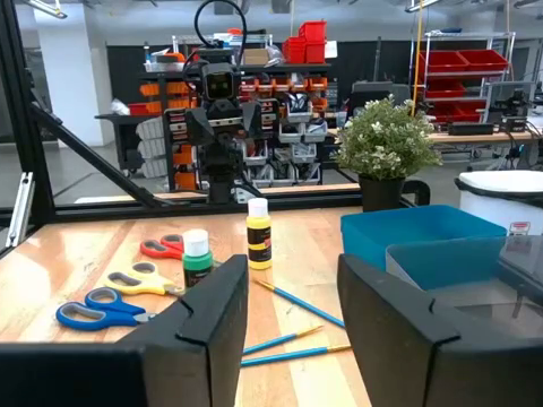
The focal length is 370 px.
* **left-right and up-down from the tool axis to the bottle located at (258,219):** left by 9mm, then down by 135mm
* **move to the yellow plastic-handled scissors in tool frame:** left by 163mm, then down by 208mm, then forward by 326mm
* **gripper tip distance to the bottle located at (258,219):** 388mm
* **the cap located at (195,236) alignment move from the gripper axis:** left by 77mm, then down by 112mm
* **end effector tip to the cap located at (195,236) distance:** 294mm
